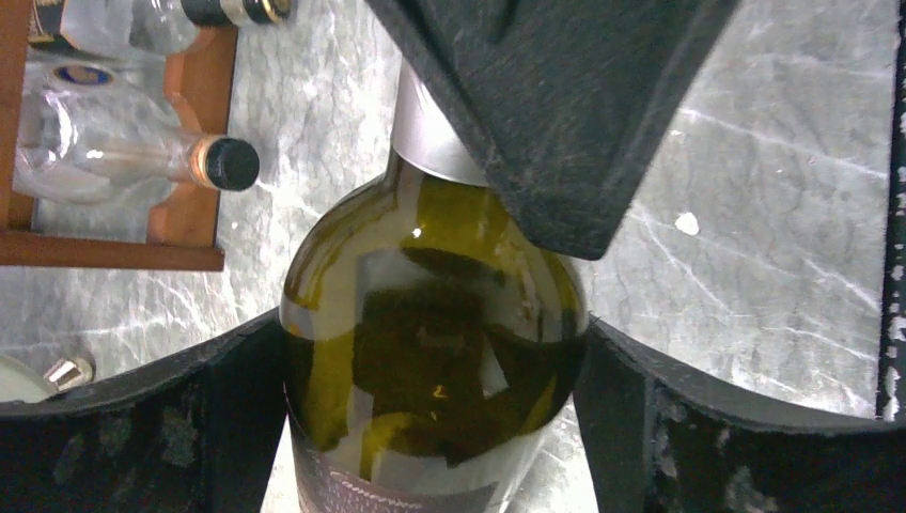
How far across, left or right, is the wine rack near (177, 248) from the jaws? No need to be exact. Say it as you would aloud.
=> Left: one hundred sixty-one millimetres.
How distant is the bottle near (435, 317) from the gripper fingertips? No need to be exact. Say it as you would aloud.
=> Sixty-two millimetres.
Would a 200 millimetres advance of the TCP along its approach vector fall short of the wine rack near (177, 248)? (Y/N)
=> N.
